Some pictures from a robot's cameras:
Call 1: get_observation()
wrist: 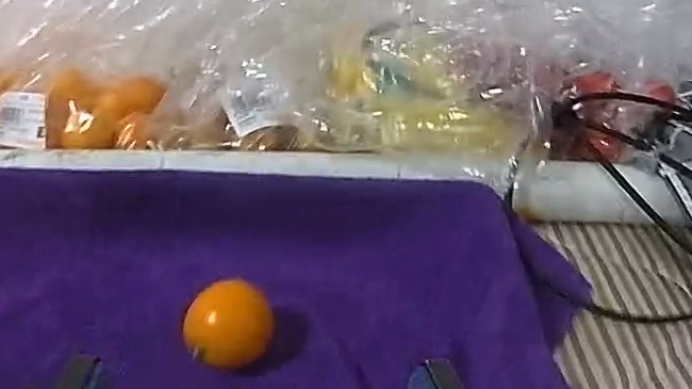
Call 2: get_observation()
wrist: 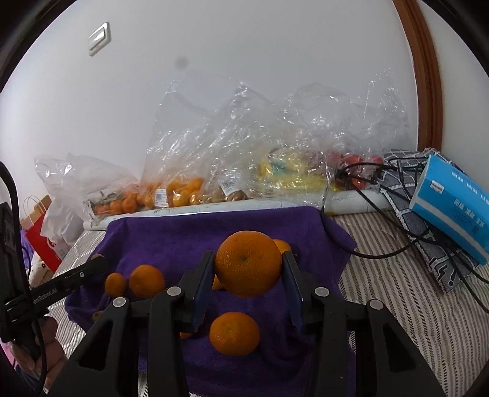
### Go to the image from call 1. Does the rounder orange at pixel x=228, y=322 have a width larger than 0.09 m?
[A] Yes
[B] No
B

